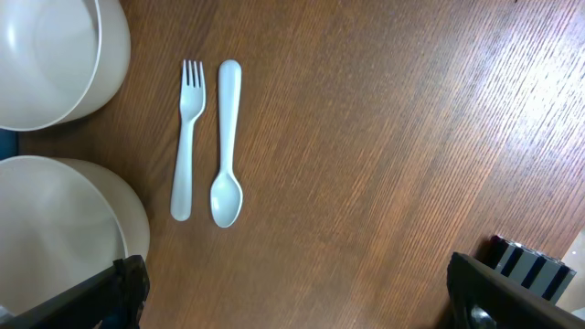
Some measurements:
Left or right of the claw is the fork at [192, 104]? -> Left.
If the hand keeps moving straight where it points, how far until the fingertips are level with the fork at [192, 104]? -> 21.5cm.
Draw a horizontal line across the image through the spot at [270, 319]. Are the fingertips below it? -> No.
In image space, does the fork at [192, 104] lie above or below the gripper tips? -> Above.
